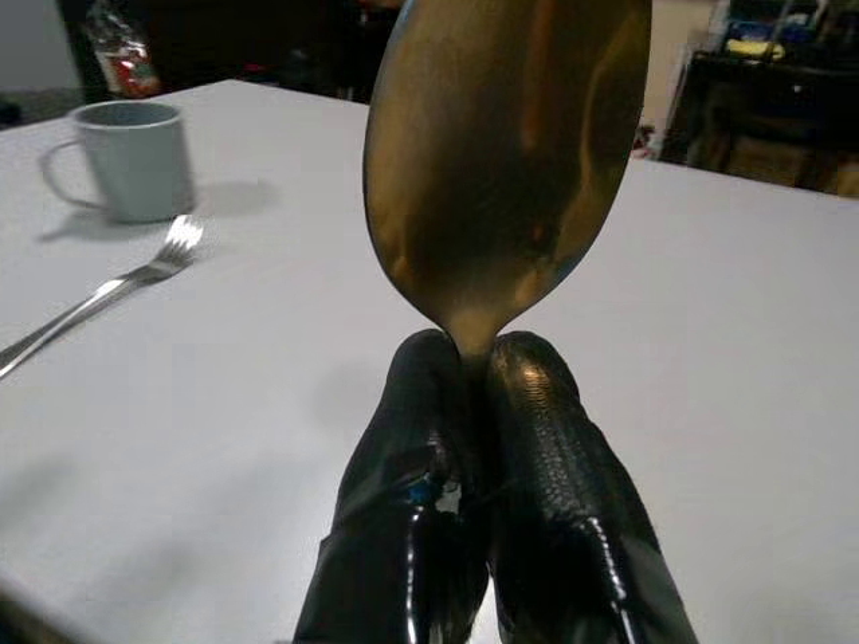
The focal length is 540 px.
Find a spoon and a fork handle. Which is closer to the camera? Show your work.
Spoon: at (505, 110), depth ≈ 8.3 cm
Fork handle: at (114, 289), depth ≈ 35.6 cm
Depths: 8.3 < 35.6
Closer to the camera: spoon
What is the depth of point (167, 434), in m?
0.257
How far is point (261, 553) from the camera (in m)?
0.209
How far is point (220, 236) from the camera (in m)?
0.428
